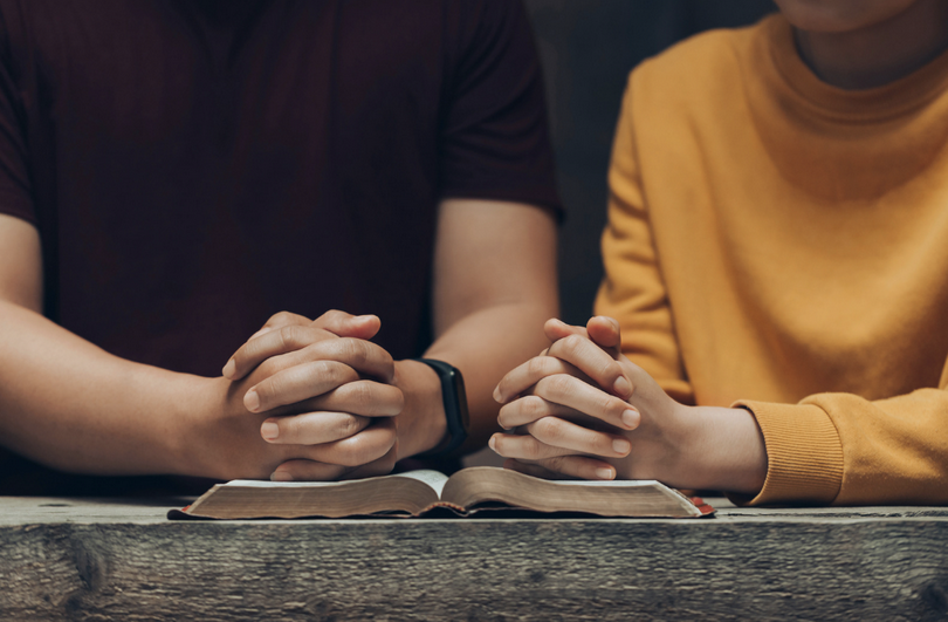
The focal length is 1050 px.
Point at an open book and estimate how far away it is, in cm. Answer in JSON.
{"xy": [440, 494], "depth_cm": 55.6}
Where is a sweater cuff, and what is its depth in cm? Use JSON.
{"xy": [796, 455], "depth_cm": 61.4}
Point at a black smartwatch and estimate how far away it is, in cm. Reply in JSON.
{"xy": [451, 408], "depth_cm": 71.5}
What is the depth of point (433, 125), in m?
0.863
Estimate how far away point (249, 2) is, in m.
0.844
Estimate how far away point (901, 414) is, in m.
0.660
